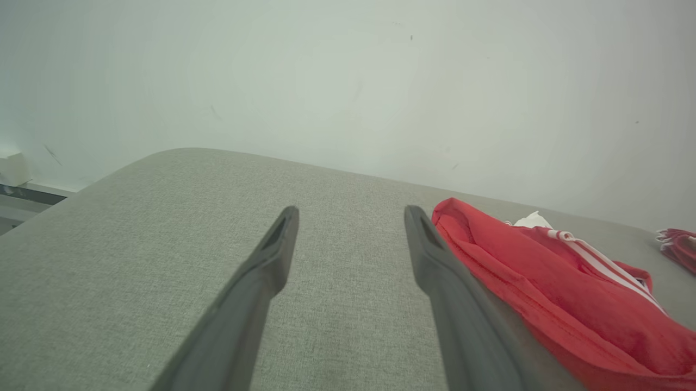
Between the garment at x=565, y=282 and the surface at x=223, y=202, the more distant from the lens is the surface at x=223, y=202.
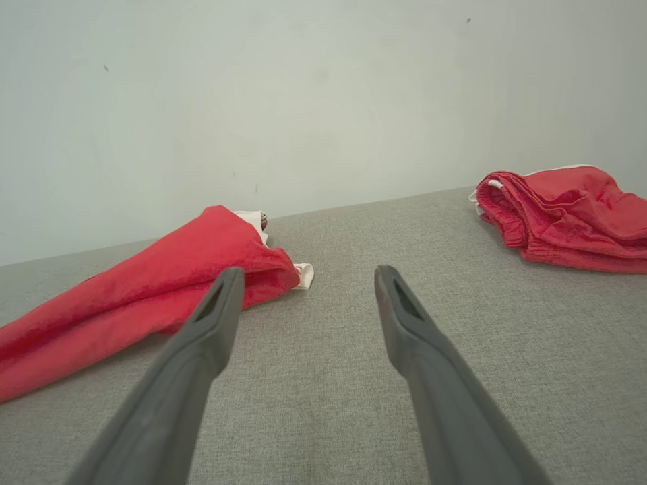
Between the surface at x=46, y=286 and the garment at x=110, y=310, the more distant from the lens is the surface at x=46, y=286.
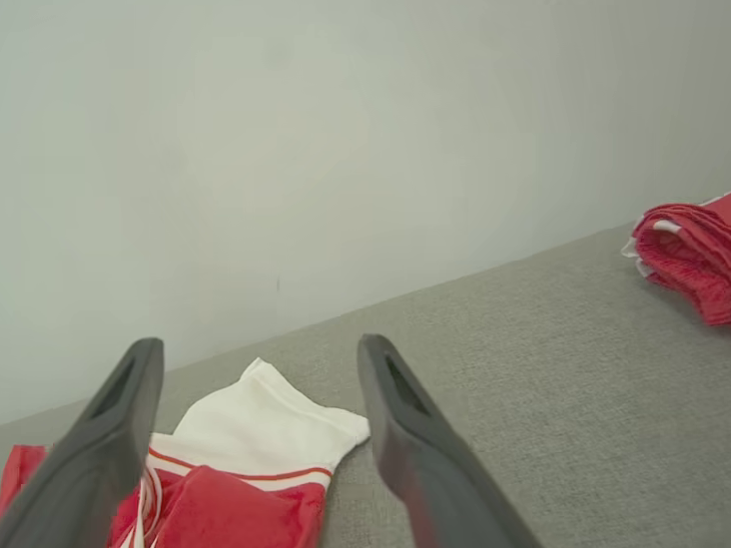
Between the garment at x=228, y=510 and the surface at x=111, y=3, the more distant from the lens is the surface at x=111, y=3.
